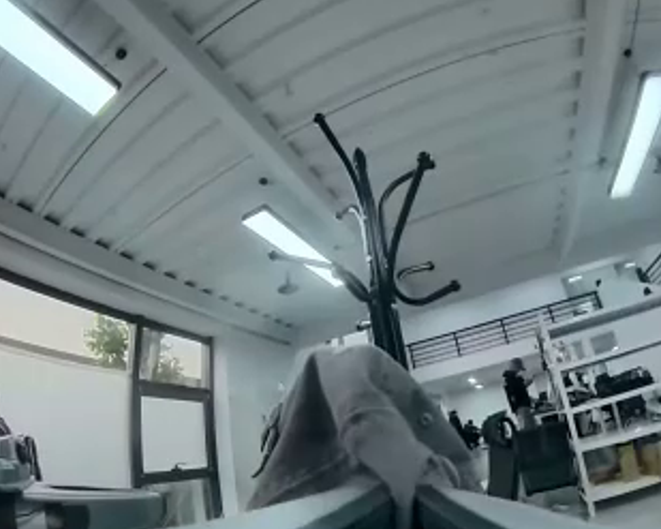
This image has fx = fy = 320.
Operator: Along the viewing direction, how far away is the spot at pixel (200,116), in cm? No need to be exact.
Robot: 182 cm
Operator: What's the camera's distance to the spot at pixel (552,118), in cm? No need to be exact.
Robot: 183 cm
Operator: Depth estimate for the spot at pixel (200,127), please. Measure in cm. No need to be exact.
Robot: 188 cm
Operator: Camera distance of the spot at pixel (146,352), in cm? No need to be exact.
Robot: 302 cm
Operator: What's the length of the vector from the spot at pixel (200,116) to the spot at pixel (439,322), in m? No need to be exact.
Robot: 5.44 m
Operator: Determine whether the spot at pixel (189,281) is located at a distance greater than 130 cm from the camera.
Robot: Yes
